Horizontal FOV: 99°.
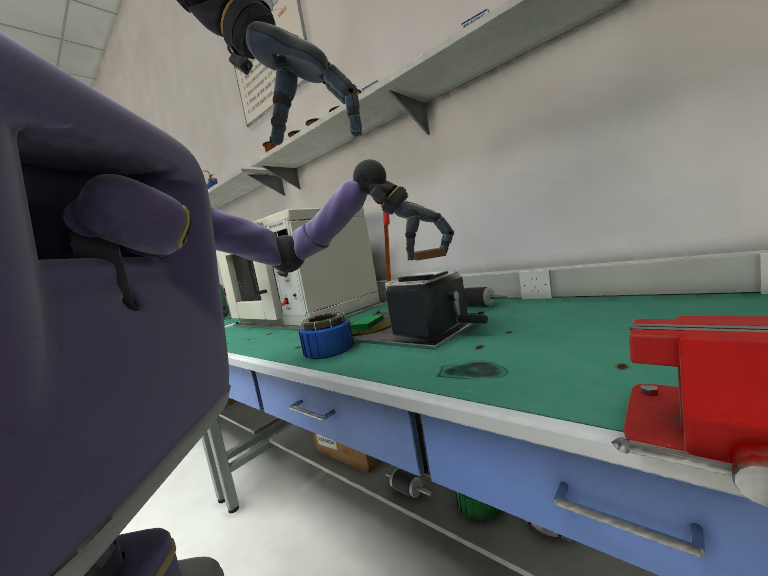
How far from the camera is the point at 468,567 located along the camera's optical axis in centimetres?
101.9

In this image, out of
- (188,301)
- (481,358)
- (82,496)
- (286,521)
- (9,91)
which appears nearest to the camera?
(9,91)

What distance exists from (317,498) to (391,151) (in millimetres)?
1500

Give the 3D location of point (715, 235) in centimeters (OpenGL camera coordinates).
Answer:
(78.7, 12.5, -77.9)

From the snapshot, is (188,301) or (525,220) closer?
(188,301)

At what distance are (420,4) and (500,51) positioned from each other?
416 millimetres

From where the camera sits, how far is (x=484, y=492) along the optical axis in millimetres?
493

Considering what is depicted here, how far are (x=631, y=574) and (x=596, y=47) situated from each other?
126.1 centimetres

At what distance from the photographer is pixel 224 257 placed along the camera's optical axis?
137.0 cm

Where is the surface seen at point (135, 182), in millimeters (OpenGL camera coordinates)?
(-257, 109, -339)

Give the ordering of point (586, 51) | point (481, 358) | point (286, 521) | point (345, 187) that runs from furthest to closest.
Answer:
1. point (286, 521)
2. point (586, 51)
3. point (345, 187)
4. point (481, 358)

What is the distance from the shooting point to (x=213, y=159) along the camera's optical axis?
7.544ft

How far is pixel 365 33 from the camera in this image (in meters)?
1.29

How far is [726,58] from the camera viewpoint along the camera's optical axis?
0.71 metres

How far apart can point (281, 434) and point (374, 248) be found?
3.266 ft

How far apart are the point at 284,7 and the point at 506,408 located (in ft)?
6.34

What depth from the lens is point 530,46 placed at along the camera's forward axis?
36.41 inches

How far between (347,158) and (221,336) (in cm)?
117.7

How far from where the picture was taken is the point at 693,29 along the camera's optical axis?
0.73 metres

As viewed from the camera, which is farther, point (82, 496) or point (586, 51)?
point (586, 51)

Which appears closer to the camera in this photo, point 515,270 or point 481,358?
point 481,358

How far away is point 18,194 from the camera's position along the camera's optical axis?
0.786 feet

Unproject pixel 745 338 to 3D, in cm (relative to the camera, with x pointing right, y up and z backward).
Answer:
(27.1, -3.8, -24.6)
